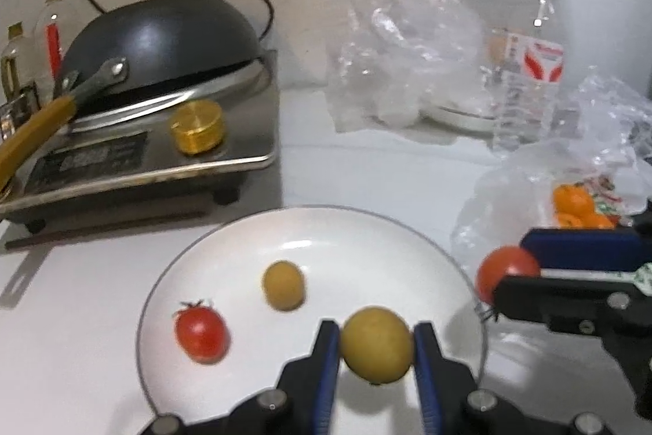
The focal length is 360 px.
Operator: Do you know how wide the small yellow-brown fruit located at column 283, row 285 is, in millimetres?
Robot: roughly 25 millimeters
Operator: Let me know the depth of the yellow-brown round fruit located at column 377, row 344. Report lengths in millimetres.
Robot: roughly 106 millimeters
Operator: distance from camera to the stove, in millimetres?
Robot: roughly 216 millimeters
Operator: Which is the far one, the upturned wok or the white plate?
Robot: the upturned wok
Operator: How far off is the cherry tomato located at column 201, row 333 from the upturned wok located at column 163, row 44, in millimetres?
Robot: roughly 310 millimeters
